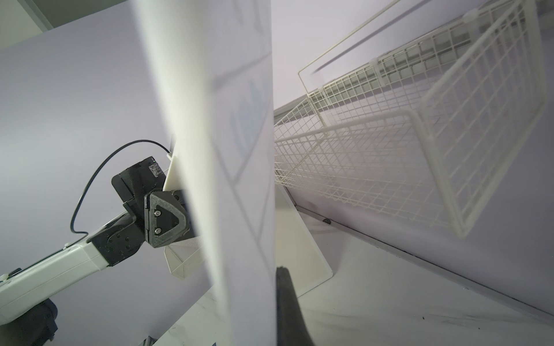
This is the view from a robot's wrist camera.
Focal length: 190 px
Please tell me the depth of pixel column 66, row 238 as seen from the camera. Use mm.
609 millimeters
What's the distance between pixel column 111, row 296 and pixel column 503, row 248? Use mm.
1017 millimeters
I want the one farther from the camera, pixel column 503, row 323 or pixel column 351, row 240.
pixel column 351, row 240
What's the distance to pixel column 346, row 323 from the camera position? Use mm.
400 millimeters
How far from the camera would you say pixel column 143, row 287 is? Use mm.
703 millimeters
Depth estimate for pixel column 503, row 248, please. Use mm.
280 millimeters
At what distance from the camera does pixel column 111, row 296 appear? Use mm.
668 millimeters
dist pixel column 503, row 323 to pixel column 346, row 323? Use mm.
235 millimeters
